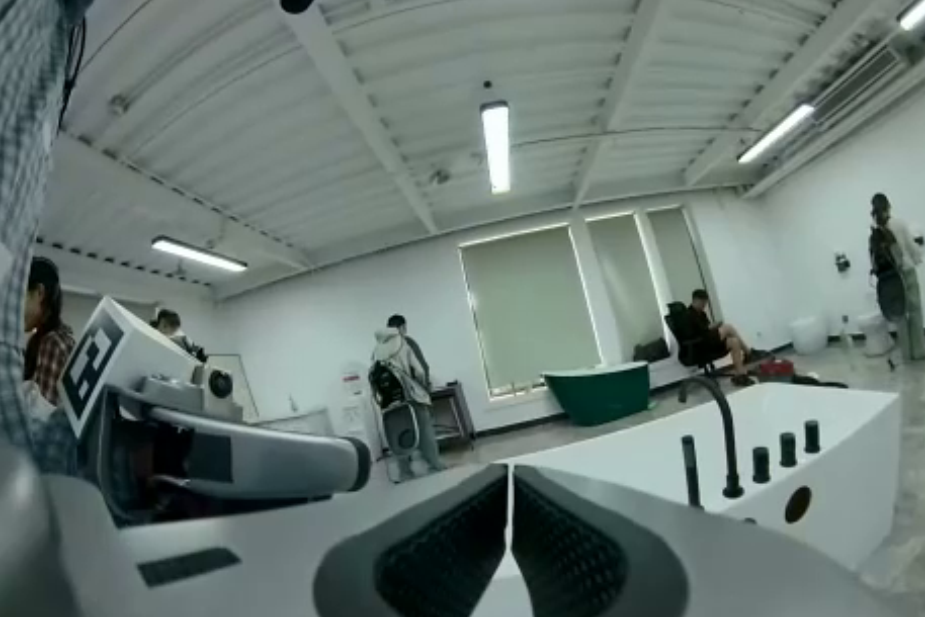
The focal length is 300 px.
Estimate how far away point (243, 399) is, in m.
3.87
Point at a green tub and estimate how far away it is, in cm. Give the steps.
Position in the image: (604, 391)
Opposite edges: (555, 400), (648, 390)
Apparent size = sqrt((648 - 555)^2 + (400 - 390)^2) = 94 px
Physical size ≈ 112.9 cm
Depth = focal length * physical size / apparent size = 300 * 112.9 / 94 = 360.3 cm
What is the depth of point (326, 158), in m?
2.37
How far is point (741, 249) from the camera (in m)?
4.21
